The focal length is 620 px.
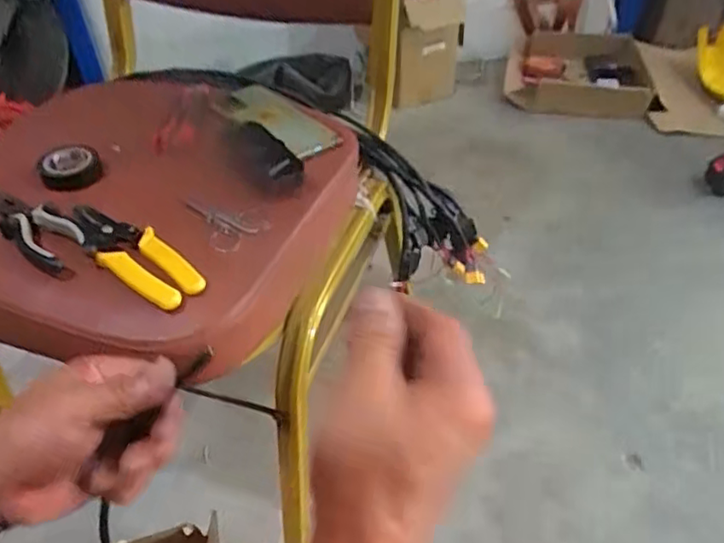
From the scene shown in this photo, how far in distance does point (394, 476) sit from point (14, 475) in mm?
214

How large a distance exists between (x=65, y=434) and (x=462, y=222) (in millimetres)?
530

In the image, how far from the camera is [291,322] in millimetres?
571

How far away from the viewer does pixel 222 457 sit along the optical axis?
2.888ft

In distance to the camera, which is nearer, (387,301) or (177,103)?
(387,301)

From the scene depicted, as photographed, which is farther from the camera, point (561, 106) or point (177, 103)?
point (561, 106)

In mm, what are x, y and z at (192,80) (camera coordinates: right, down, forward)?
(-207, -233, 763)

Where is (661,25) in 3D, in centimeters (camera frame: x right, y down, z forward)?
(85.5, -70.1, 178.5)

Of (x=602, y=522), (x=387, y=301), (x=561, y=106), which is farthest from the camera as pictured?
(x=561, y=106)

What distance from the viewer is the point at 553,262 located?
1136 mm

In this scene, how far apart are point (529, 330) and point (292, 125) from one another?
0.52m

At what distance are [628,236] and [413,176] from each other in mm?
508

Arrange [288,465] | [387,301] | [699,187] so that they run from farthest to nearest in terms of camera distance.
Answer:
1. [699,187]
2. [288,465]
3. [387,301]

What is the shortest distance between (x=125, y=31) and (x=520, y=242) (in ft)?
2.47

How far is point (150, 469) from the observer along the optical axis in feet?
1.18

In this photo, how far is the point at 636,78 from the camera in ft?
4.39

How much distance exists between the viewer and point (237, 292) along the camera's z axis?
0.60 m

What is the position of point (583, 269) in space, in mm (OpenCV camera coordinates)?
(395, -3, 1106)

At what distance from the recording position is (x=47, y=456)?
0.33 metres

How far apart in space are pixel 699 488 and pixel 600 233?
1.423 ft

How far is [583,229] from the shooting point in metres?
1.08

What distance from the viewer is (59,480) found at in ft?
1.14

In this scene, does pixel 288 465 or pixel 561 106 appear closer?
pixel 288 465
